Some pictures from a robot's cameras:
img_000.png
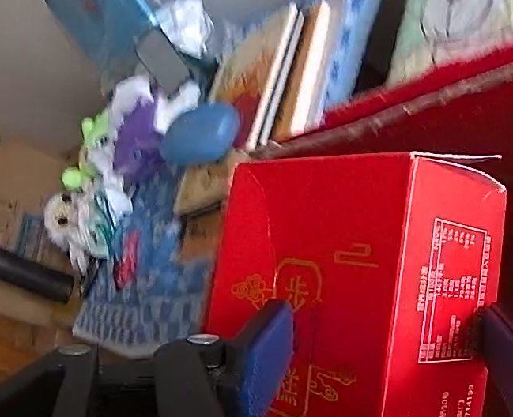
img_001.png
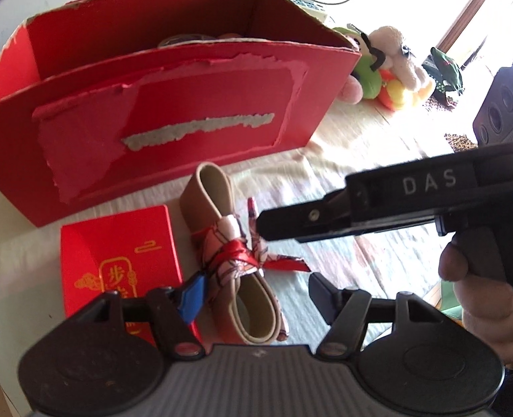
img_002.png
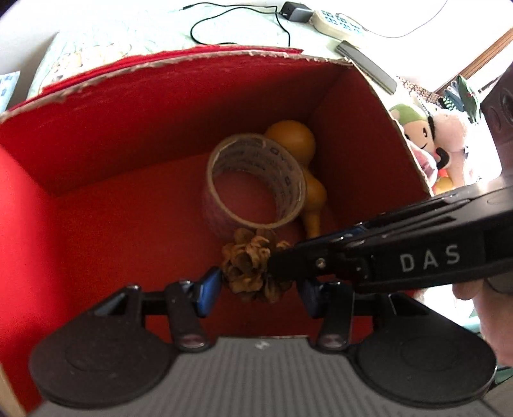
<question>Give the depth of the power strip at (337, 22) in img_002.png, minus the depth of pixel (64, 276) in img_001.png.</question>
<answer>10.7 inches</answer>
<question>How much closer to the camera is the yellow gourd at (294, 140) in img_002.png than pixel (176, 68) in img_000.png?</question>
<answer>17.2 inches</answer>
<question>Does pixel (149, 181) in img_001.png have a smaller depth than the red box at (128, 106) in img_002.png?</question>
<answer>no</answer>
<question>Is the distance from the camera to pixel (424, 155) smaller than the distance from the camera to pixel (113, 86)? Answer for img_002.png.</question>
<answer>no</answer>
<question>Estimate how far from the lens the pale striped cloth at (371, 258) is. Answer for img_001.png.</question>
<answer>about 9.1 inches</answer>
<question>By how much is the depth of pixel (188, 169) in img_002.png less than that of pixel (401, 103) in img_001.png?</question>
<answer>5.1 inches</answer>
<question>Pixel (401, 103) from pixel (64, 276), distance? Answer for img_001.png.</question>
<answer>about 19.2 inches</answer>
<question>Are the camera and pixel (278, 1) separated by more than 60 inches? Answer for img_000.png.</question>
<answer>no</answer>
